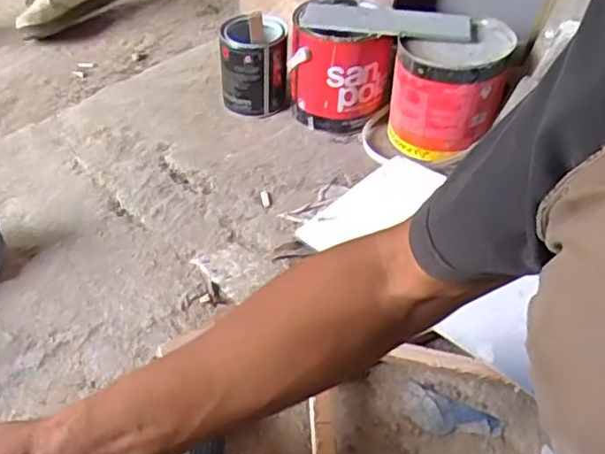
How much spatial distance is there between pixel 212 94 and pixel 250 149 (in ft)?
0.56

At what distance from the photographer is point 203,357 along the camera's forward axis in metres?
0.38

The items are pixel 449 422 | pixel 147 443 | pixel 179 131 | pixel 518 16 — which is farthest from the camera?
pixel 518 16

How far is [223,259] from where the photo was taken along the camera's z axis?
75.4 centimetres

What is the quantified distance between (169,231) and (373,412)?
0.36 m

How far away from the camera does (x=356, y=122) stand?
0.97m

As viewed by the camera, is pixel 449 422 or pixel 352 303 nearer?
pixel 352 303

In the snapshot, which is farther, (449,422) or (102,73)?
(102,73)

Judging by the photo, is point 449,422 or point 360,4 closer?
point 449,422

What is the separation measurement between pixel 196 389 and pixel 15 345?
374mm

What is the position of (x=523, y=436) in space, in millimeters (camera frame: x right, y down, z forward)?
(216, 207, 603)

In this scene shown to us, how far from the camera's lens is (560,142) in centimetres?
28.0

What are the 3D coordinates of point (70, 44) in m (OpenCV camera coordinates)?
(-0.488, -0.383, 1.226)

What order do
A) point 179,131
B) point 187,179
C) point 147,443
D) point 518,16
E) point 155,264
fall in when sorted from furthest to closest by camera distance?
point 518,16 > point 179,131 > point 187,179 > point 155,264 > point 147,443

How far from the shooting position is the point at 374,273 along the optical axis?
0.40 m

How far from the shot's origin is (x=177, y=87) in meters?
1.05

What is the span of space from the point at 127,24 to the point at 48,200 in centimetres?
65.4

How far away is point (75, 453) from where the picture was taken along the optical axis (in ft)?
1.18

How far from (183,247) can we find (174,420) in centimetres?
41.6

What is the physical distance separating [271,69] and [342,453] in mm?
621

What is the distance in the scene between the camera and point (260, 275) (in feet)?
2.42

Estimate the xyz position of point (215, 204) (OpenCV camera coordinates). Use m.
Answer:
(-0.125, -0.031, 0.843)

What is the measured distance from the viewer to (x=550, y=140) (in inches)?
11.18
